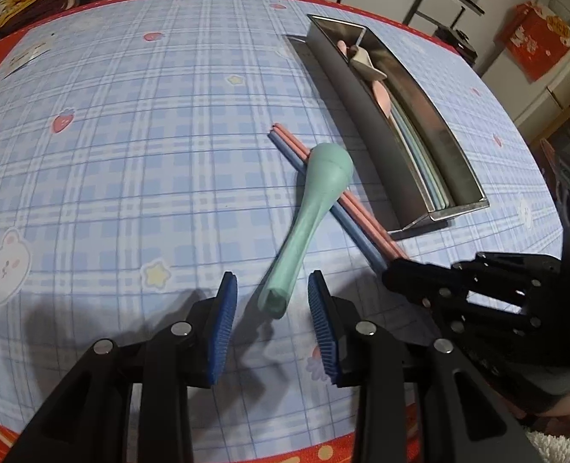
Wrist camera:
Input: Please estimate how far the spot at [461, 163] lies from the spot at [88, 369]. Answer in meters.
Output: 0.29
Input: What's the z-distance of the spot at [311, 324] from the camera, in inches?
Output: 6
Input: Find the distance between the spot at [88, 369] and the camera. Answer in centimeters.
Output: 5
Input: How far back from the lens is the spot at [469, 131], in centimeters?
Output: 30
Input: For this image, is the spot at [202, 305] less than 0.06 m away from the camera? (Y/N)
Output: N
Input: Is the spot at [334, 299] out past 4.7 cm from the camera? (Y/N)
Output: Y
